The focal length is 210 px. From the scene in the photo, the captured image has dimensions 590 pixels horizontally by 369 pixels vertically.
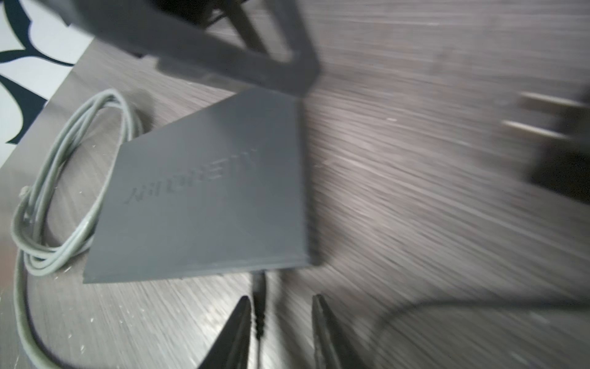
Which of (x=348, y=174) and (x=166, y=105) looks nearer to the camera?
(x=348, y=174)

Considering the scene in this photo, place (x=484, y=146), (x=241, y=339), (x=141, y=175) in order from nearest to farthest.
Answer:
(x=241, y=339)
(x=484, y=146)
(x=141, y=175)

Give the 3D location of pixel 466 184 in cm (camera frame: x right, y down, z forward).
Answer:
(8.1, -0.1, 9.0)

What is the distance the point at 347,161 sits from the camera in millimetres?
115

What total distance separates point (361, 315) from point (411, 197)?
5.5 centimetres

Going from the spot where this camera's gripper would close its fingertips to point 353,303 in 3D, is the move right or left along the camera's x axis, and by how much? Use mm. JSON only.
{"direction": "right", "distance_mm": 33}

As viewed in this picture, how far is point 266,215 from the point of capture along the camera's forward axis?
9.6 centimetres

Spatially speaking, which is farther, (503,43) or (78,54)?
(78,54)

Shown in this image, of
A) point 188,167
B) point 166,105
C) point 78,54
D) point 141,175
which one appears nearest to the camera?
point 188,167

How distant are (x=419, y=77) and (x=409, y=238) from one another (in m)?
0.084

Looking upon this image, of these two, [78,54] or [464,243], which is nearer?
[464,243]

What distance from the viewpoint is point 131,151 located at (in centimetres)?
17.1

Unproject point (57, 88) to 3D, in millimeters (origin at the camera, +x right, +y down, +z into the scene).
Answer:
(-493, -202, 451)

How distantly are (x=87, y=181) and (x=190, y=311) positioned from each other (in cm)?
20.8

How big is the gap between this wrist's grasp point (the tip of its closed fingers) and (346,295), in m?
0.031

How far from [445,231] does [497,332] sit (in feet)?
0.113

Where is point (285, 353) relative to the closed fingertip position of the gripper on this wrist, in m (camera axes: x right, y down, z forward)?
(0.003, 0.024, 0.003)

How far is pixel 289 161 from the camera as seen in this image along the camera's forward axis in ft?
0.331

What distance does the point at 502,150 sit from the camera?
0.292ft

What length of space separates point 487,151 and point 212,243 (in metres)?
0.133

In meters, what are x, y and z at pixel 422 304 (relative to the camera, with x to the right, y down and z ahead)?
(0.057, 0.045, 0.083)

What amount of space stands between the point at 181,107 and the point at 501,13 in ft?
0.762

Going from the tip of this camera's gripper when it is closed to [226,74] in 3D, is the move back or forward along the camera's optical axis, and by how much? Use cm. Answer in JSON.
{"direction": "back", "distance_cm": 2.0}

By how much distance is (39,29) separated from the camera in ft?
1.334

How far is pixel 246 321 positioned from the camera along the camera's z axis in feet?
0.253

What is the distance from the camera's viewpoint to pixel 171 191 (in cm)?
13.2

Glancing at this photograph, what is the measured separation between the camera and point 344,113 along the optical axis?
126 mm
